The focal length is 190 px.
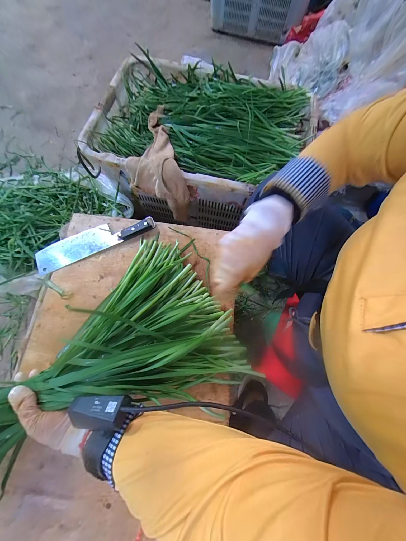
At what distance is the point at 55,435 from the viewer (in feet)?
0.83

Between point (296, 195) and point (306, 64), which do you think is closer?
point (296, 195)

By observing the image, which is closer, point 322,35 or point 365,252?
point 365,252

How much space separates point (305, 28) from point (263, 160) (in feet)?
4.50

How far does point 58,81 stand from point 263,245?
1.73 metres

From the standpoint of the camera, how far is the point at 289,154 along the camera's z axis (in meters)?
0.57

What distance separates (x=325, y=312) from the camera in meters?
0.22

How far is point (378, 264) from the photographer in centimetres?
17.7

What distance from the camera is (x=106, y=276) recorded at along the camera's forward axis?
1.359 feet

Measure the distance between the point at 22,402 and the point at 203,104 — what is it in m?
0.83

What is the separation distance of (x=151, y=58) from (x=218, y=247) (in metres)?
0.72

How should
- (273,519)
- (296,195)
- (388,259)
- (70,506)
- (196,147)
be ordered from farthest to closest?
(196,147) → (70,506) → (296,195) → (388,259) → (273,519)

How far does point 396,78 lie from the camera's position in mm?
742

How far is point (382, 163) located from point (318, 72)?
1182 millimetres

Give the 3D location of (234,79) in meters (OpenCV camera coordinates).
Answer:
(0.104, -0.641, 0.629)

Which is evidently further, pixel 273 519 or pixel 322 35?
pixel 322 35

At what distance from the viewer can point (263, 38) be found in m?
1.44

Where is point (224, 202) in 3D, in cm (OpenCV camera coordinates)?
(7.1, -22.1, 61.0)

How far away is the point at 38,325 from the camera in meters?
0.38

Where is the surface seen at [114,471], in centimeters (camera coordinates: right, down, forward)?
(-9.5, 21.6, 20.1)

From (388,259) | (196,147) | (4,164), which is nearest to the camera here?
(388,259)

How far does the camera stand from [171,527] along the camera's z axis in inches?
6.12

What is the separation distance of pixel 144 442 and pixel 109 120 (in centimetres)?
82.5
